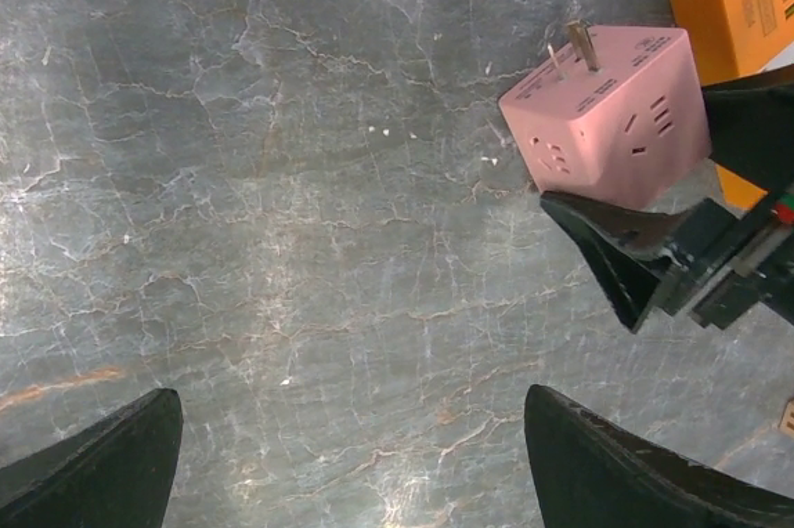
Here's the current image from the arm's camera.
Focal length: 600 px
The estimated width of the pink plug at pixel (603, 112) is 3 inches.
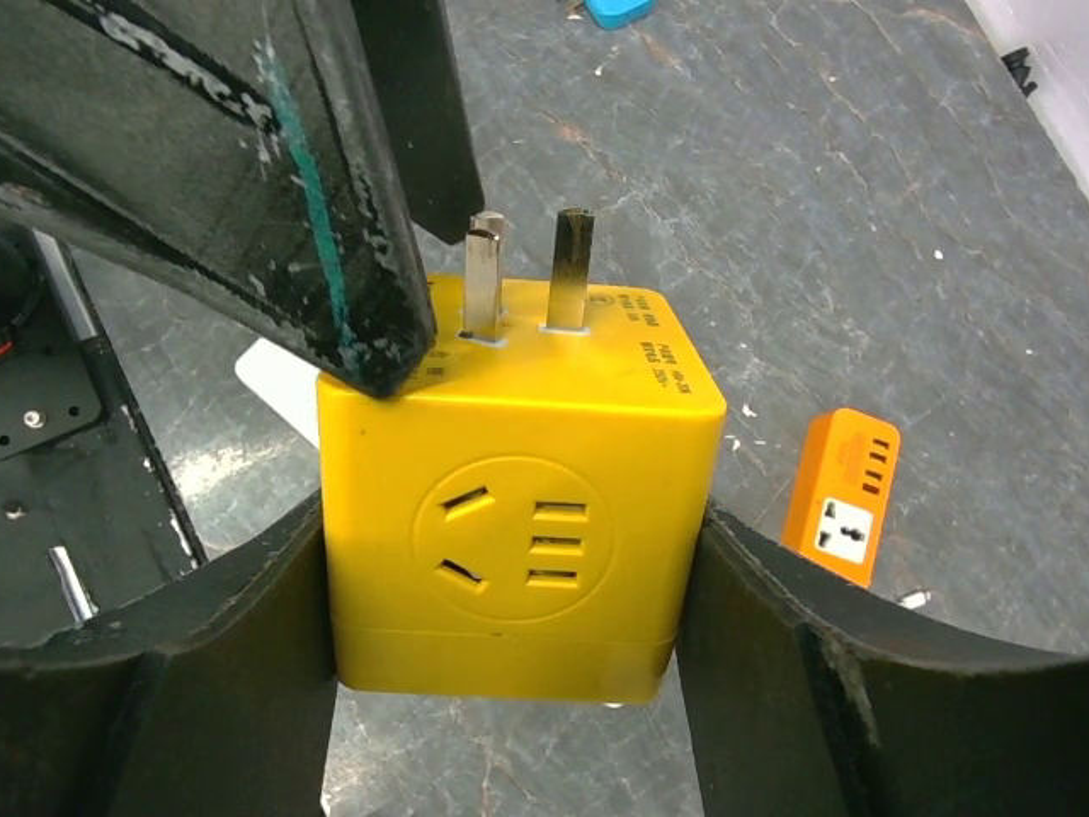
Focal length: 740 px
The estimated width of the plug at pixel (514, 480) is 2 inches.
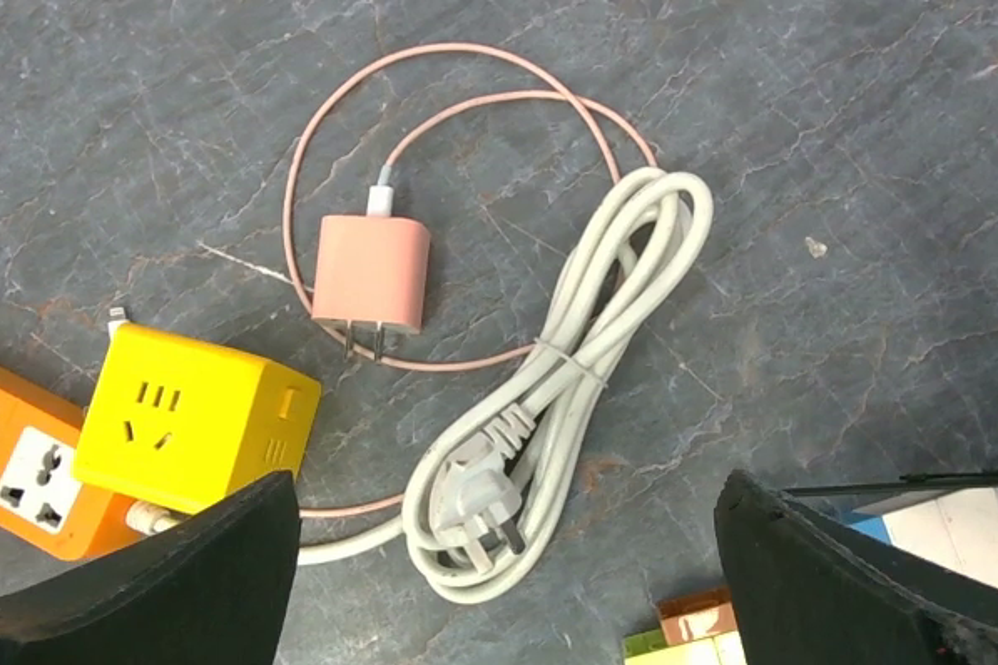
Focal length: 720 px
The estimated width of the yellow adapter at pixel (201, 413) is 3 inches.
